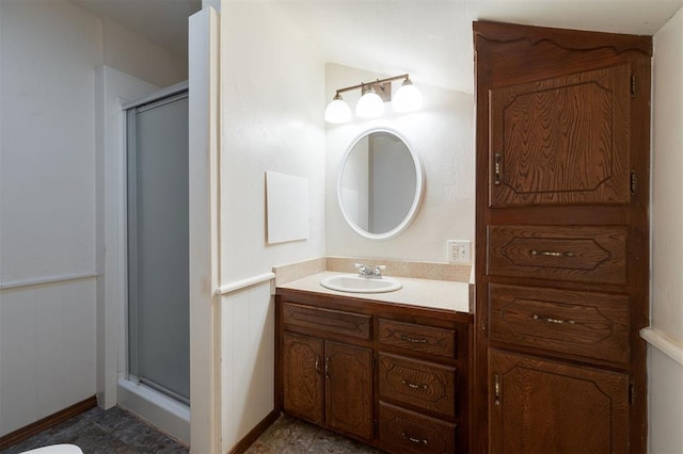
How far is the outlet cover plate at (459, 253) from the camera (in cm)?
181.0
